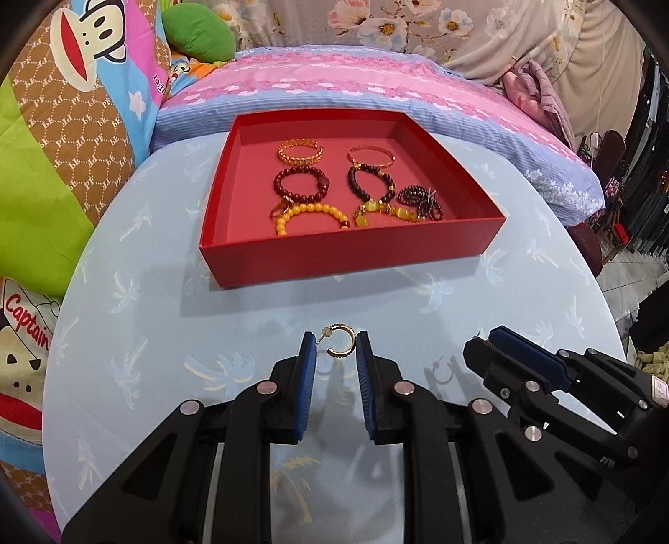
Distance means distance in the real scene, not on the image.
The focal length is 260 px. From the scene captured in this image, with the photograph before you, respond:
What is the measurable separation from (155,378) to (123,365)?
36 mm

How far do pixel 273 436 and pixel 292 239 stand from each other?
0.373 ft

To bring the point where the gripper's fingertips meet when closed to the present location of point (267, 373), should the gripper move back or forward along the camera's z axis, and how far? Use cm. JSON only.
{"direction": "forward", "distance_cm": 2.2}

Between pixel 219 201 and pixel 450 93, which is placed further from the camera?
pixel 450 93

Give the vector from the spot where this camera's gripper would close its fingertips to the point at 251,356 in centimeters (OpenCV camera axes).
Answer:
(-5.5, 2.1, 2.7)

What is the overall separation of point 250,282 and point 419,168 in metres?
0.253

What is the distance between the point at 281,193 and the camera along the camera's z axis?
24.7cm

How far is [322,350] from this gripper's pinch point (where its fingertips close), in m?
0.039

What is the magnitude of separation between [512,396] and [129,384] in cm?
23.4

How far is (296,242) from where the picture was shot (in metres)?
0.159

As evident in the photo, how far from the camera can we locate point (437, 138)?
14.83 inches

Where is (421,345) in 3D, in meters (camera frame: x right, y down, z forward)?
(0.062, 0.052, 0.170)

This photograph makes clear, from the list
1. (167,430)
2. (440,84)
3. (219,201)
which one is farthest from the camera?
(440,84)

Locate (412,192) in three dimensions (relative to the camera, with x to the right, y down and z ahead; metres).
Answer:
(0.083, -0.084, 0.256)

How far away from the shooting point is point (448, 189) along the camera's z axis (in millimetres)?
255

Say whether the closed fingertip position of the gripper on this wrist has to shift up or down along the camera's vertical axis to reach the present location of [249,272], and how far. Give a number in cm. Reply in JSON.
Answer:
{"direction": "up", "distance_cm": 3.5}

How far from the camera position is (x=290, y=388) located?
8.1cm

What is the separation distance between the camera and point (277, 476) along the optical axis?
114 millimetres

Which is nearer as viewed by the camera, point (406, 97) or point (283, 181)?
point (283, 181)

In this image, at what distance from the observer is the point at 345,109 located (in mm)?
302

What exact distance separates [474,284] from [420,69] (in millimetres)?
928

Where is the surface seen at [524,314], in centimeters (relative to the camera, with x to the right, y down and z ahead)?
(17.4, 3.9, 18.7)

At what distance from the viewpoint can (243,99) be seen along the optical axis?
35.8cm

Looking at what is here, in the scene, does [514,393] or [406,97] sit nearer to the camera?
[514,393]

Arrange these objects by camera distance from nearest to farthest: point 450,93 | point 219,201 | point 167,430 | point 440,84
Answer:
1. point 167,430
2. point 219,201
3. point 450,93
4. point 440,84

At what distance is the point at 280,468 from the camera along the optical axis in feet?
0.386

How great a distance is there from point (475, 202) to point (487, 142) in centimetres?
33.8
